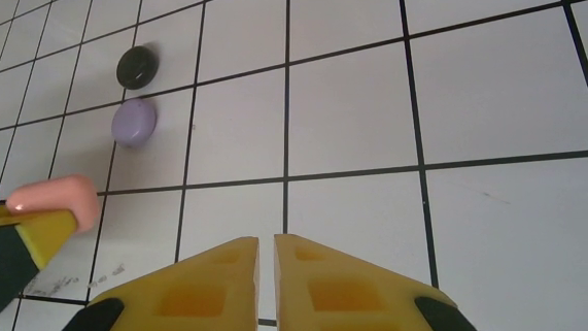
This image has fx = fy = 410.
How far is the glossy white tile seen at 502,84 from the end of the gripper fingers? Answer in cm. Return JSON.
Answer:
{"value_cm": 23.6}
